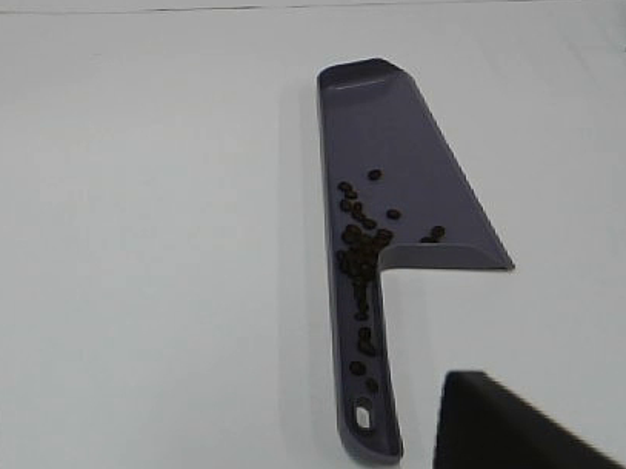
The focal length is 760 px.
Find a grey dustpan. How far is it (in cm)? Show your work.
Position in the image: (397, 177)
Edges: (329, 265), (508, 254)
Span in the image = √((508 - 329)² + (265 - 254)²) = 179 px
Real span ≈ 11.3 cm
Depth = focal length × real span / span in the image = 760 × 11.3 / 179 = 48.0 cm
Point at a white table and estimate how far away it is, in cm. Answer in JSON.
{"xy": [106, 202], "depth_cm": 51.2}
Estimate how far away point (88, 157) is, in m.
0.543
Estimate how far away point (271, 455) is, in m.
0.387
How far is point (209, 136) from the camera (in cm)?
55.6
